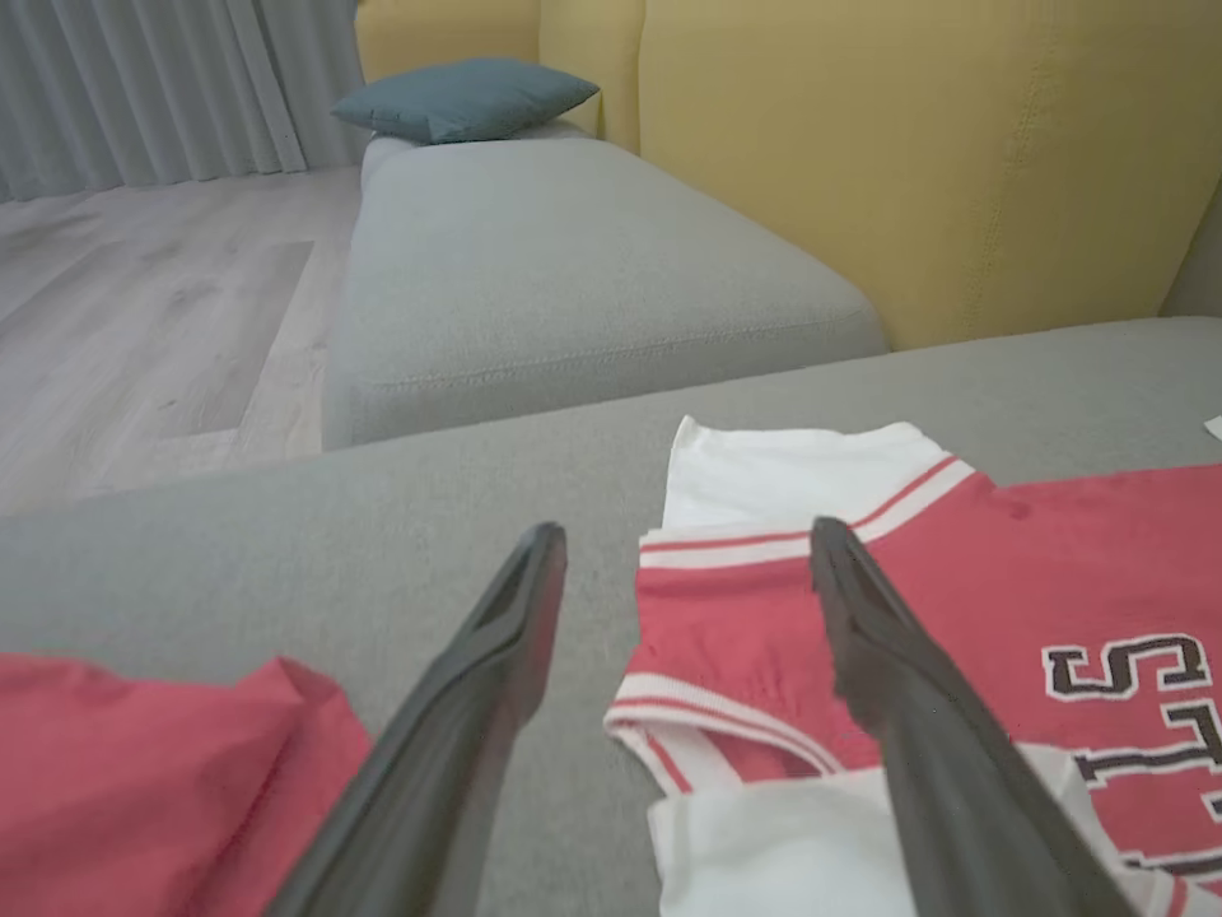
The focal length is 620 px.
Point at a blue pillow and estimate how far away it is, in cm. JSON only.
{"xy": [455, 103], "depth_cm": 135.7}
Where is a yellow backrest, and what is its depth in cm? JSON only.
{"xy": [974, 144], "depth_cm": 55.2}
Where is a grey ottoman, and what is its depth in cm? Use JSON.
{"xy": [561, 284], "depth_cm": 60.1}
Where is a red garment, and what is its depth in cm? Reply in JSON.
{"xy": [87, 791], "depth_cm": 14.9}
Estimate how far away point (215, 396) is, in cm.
115.7
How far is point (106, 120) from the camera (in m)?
2.594
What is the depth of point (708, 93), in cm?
103.7
